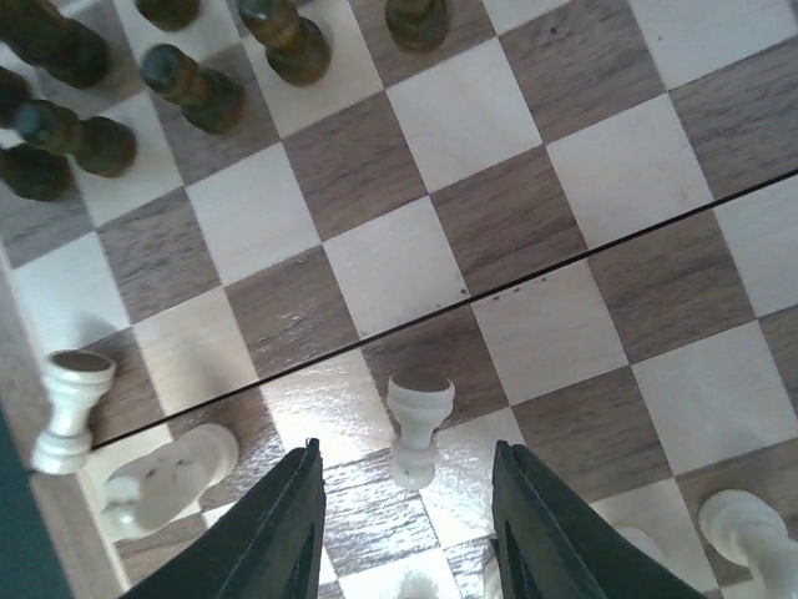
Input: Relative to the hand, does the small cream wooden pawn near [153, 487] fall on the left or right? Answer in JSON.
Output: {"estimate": "left"}
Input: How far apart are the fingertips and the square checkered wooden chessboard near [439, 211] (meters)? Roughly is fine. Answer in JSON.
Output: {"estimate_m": 0.06}
